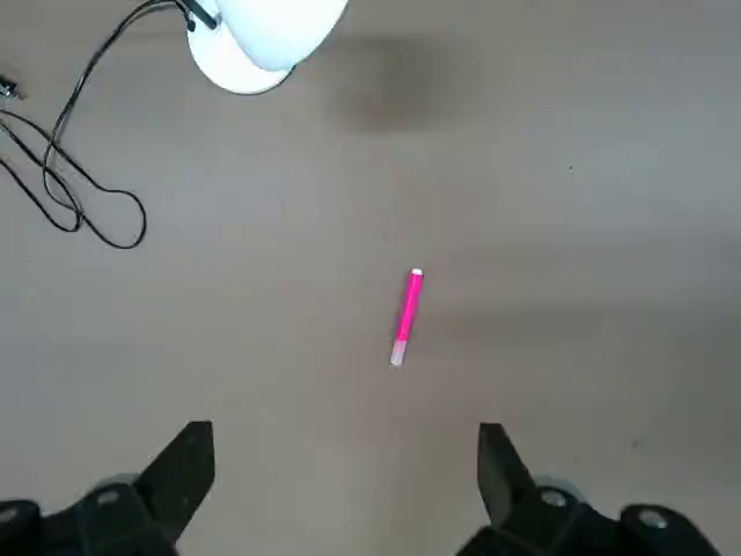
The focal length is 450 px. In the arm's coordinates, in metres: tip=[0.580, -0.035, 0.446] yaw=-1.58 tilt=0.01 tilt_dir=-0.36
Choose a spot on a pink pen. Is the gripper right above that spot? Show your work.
Pink pen: at (415, 277)
Spot straight below the gripper: (370, 284)
Offset right in the image ≈ 0.058 m
Offset up in the image ≈ 0.011 m
Image right, in the arm's axes = (cos(yaw), sin(yaw)) = (cos(-1.58), sin(-1.58)) = (-0.009, -1.000)
Image up, in the arm's axes = (-sin(yaw), cos(yaw)) = (1.000, -0.009)
Move = offset right × image right + offset up × image up = 0.058 × (-0.009, -1.000) + 0.011 × (1.000, -0.009) = (0.010, -0.058) m
Goal = tip + move = (0.580, -0.035) + (0.010, -0.058) = (0.590, -0.093) m
Length of the move = √(0.010² + (-0.058)²) = 0.059 m
Lined up (within 0.02 m)? 0.059 ≥ 0.02, so no
